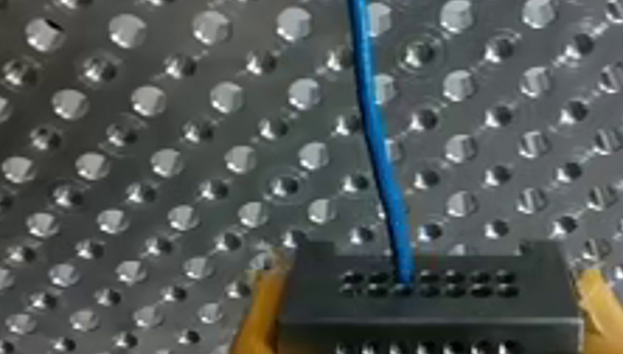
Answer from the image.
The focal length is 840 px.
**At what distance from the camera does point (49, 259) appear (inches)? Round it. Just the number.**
10

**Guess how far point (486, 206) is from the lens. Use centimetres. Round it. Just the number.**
24

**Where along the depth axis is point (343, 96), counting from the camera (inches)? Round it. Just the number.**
9

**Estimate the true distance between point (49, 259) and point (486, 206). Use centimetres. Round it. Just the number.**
13

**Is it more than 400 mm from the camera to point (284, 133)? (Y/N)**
N.

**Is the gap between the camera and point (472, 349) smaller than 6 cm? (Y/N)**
N.

